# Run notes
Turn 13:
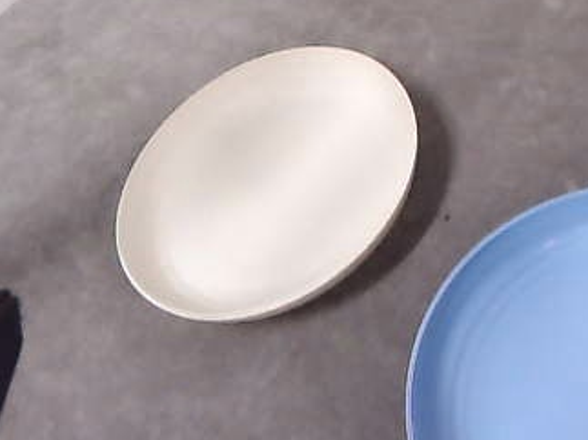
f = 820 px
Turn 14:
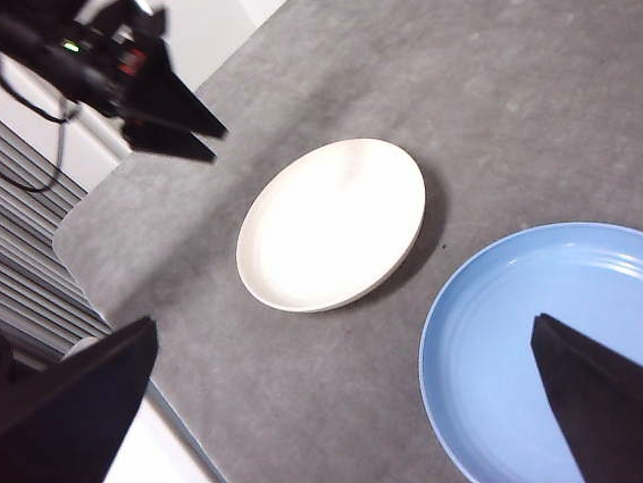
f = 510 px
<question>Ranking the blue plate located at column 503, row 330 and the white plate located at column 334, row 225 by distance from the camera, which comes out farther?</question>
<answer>white plate</answer>
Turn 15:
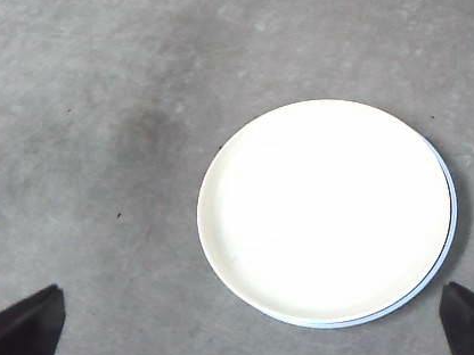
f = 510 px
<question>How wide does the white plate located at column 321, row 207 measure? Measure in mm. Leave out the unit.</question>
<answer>215</answer>
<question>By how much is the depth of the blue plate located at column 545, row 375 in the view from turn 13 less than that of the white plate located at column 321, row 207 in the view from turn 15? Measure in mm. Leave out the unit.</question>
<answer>77</answer>
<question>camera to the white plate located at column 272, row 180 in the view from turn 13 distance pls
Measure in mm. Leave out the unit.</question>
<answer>507</answer>
